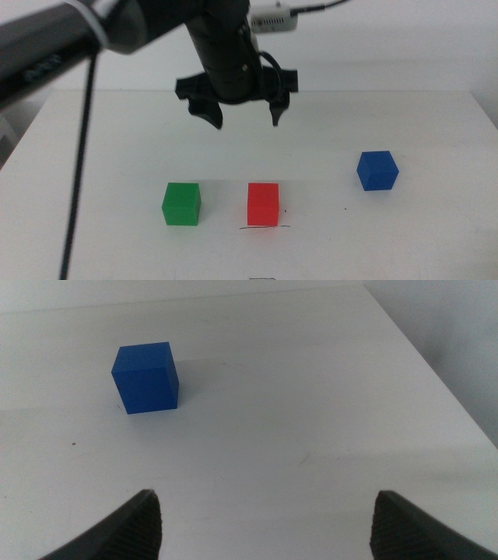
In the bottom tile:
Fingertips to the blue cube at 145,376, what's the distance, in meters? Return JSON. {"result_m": 0.258}
